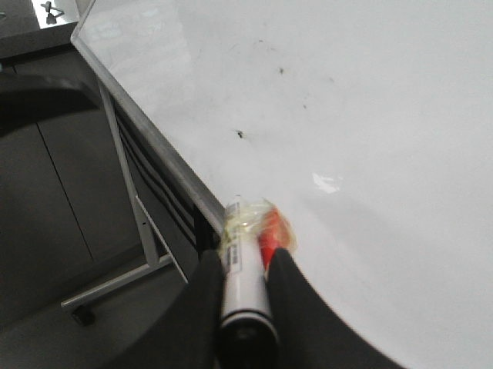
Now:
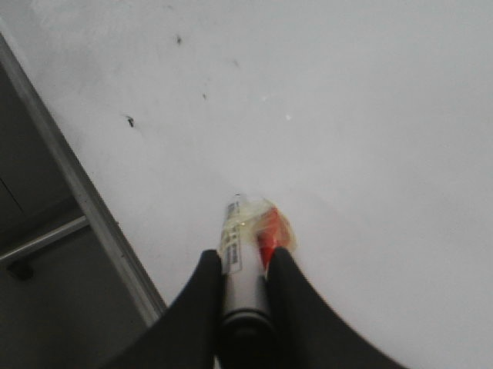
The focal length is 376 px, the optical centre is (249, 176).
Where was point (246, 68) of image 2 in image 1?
[339, 82]
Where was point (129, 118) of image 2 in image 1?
[239, 132]
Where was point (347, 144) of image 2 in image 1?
[429, 123]
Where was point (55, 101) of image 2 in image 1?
[171, 128]
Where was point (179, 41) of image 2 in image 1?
[281, 71]
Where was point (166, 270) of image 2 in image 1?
hidden
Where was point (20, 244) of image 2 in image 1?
[86, 289]
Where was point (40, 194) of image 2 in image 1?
[110, 241]
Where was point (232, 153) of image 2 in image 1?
[330, 144]
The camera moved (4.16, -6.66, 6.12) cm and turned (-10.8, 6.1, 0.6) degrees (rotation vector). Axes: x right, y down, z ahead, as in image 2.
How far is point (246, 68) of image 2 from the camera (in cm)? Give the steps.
In image 1: (339, 82)
Lens distortion: small
Corrected for the turn = (339, 82) rotated by (10.8, -6.1, -0.6) degrees = (301, 4)
Shift in y = 4 − 68 = -64 px
Pixels from centre = 4 − 176 = -172 px
Depth = (focal length × move down − pixels from centre × move ahead) / shift = (376 × (-6.66) − (-172) × 6.12) / (-64) = (-2504.16 − (-1052.64)) / (-64) = -1451.52 / (-64) = 22.7 cm
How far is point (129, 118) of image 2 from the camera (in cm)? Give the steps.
In image 1: (239, 132)
Lens distortion: small
Corrected for the turn = (239, 132) rotated by (10.8, -6.1, -0.6) degrees = (196, 57)
Shift in x = 196 − 129 = 67 px
Pixels from centre = 196 − 249 = -53 px
Depth = (focal length × move right − pixels from centre × move ahead) / shift = (376 × 4.16 − (-53) × 6.12) / 67 = (1564.16 − (-324.36)) / 67 = 1888.52 / 67 = 28.2 cm
